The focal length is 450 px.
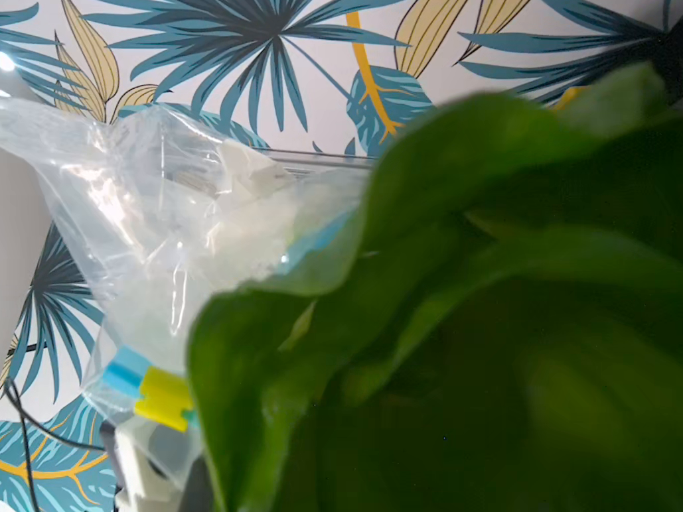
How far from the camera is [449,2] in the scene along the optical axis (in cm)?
52.0

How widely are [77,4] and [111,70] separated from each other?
0.421 feet

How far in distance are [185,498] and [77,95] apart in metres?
0.845

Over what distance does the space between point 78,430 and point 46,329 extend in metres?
0.185

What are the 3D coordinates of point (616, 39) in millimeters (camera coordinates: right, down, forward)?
(279, -218, 560)

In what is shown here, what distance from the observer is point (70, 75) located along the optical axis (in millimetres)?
669

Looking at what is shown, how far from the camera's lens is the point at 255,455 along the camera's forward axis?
8.0 centimetres

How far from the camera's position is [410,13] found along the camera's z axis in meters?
0.533

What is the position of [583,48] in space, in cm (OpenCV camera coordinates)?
(25.4, -21.7, 57.3)

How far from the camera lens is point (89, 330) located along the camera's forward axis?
0.751m

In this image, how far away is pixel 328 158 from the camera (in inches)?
33.66

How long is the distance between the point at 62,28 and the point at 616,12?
681 mm

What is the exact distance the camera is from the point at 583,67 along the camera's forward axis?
1.978 ft

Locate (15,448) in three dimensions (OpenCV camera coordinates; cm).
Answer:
(-56.0, 31.7, 67.8)

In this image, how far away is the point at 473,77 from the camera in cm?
63.0

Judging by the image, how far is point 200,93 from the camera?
69.5 centimetres

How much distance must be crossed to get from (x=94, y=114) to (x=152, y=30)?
303mm
